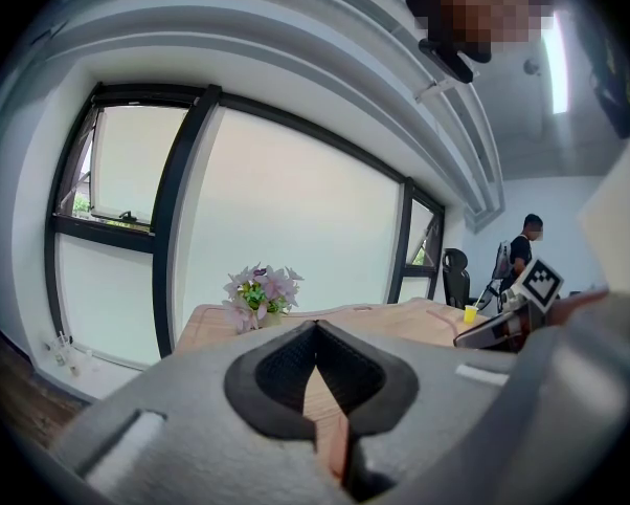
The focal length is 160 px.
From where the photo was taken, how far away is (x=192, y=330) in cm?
32.0

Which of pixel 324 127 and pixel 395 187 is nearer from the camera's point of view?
pixel 324 127

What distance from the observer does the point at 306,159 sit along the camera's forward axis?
0.916m

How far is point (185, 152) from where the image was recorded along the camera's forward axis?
1.779 ft

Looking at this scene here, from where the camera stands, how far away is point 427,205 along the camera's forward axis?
1.558 m

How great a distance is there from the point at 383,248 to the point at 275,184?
1006 millimetres

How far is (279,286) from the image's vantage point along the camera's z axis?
1.223 ft

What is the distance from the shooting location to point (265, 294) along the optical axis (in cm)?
36.0

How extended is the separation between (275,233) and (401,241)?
43.12 inches

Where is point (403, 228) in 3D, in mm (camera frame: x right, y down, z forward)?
(803, -210, 1314)

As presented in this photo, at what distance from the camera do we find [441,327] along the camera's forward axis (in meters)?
0.544

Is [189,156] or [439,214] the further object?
[439,214]

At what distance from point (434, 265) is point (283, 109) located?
2271mm

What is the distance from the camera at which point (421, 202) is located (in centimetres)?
151.7

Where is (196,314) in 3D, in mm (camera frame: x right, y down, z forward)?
(-355, 190, 395)

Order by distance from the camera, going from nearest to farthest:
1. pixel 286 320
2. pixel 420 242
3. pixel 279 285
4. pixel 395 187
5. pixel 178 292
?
pixel 279 285 → pixel 286 320 → pixel 178 292 → pixel 395 187 → pixel 420 242

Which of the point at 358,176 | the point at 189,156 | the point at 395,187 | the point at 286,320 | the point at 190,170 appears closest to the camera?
the point at 286,320

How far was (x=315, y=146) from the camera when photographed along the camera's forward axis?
0.931m

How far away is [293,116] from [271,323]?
1096 millimetres

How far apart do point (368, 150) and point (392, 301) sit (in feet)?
4.229

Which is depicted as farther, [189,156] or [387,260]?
[387,260]

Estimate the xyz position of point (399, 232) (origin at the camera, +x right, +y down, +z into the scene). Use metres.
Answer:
(0.774, -0.183, 1.341)

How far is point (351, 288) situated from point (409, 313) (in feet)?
1.714
